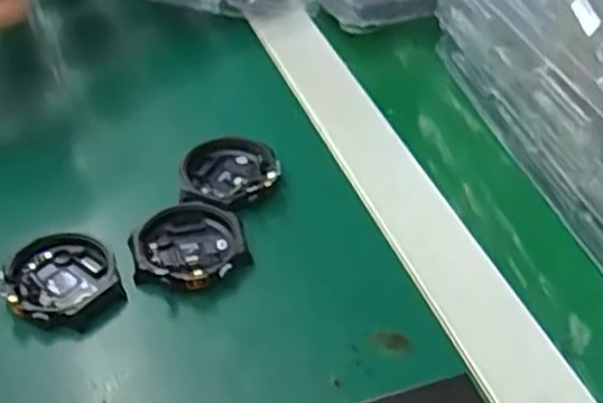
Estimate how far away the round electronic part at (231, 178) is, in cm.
39.5
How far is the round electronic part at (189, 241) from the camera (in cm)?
35.9
